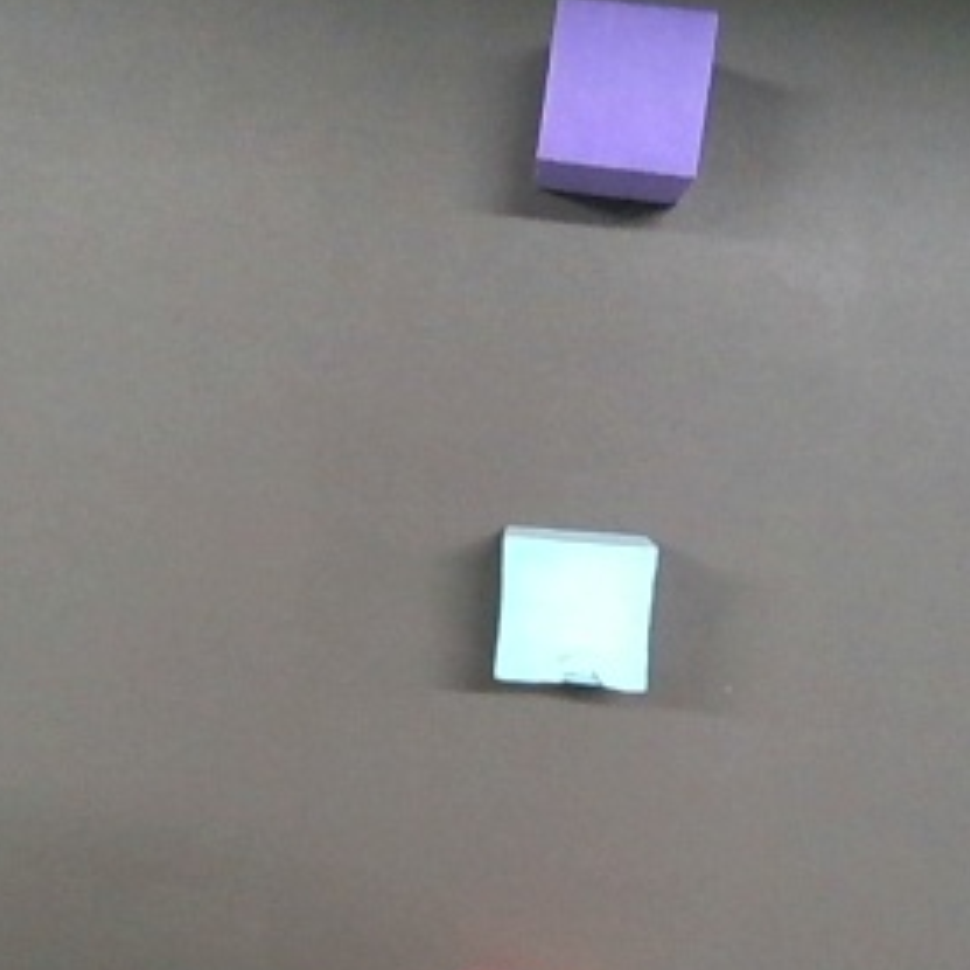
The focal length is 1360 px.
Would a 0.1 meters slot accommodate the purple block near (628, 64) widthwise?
yes
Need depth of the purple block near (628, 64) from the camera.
Looks like 50 centimeters.
